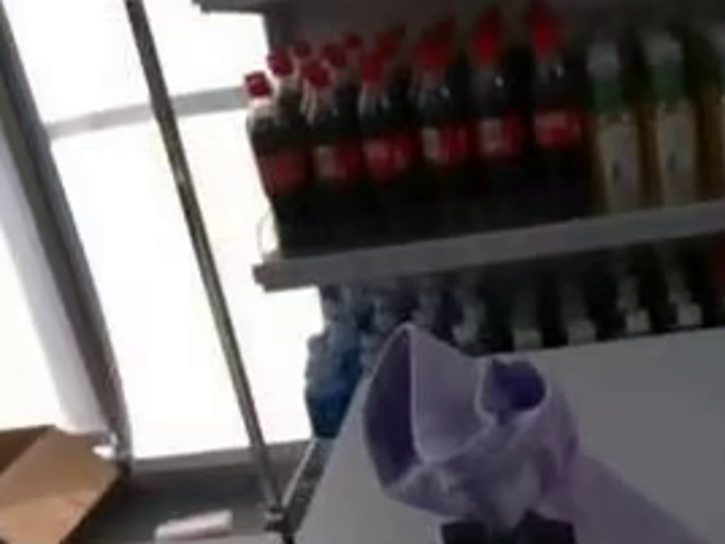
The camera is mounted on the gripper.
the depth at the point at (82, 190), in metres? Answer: 1.915 metres
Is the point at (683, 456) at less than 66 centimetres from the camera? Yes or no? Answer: yes
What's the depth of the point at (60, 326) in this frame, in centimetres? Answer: 200.1 centimetres
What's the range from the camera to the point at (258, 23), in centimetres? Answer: 156.6 centimetres
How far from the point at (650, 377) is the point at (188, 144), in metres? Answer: 1.319 metres
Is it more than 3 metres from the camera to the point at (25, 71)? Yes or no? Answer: no
